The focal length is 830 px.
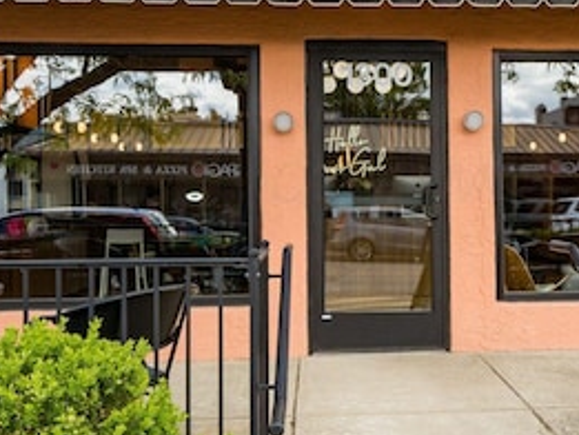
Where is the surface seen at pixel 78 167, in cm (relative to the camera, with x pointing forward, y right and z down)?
(632, -151, -37)

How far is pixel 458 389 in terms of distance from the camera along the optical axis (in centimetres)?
488

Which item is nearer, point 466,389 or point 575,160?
point 466,389

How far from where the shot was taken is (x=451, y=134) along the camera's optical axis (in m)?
5.98

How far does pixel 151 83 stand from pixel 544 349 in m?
3.49

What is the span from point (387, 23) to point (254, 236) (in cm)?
182

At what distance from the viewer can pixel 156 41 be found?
19.7 feet

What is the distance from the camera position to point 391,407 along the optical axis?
4.57 meters

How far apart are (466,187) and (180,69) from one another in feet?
7.41

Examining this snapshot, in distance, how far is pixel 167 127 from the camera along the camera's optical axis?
627cm

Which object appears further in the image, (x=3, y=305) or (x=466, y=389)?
(x=3, y=305)

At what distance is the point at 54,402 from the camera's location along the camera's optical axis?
8.38 ft

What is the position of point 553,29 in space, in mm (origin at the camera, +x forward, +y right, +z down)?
(5861, 1952, -1390)

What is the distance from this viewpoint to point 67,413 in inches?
100

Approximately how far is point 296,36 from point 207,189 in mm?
1297

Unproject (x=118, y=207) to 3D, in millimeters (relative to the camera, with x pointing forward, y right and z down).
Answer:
(6278, -1218, -81)

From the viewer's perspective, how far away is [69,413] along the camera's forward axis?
8.34 ft

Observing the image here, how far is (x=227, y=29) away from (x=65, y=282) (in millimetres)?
2182

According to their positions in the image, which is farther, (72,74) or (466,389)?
(72,74)

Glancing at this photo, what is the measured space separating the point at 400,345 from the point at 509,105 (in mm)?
1966

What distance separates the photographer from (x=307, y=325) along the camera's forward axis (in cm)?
601
